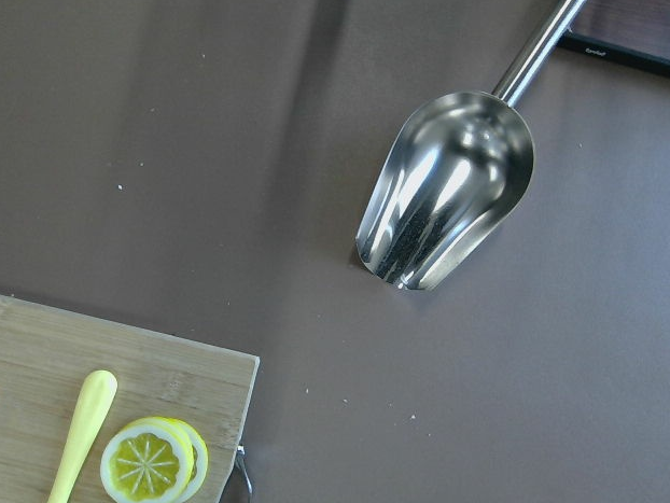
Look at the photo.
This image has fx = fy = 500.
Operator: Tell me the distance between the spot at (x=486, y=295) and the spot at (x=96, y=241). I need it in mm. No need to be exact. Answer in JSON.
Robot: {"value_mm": 295}
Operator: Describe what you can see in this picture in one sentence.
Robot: A shiny metal scoop lies on a dark brownish-grey surface, with a wooden board at the lower left holding lemon slices and a yellow handle-like object.
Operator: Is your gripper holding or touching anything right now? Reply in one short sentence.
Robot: I can't see my gripper in this view, and nothing appears to be held.
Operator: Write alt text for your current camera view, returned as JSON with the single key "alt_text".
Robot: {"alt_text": "Overhead view of a shiny metal scoop on a dark surface, near a wooden board with lemon slices and a yellow handle-like object."}
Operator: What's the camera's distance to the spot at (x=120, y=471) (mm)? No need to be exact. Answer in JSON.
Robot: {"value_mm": 332}
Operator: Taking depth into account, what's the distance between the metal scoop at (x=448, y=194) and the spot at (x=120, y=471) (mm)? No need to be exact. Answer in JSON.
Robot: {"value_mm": 294}
